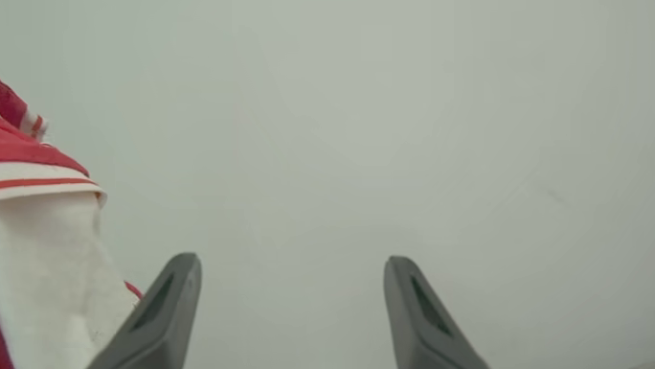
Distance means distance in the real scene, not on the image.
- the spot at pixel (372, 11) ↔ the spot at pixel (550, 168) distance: 29.5 centimetres.
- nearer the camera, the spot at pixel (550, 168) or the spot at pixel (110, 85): The spot at pixel (550, 168).
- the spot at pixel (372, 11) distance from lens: 61.0 centimetres.
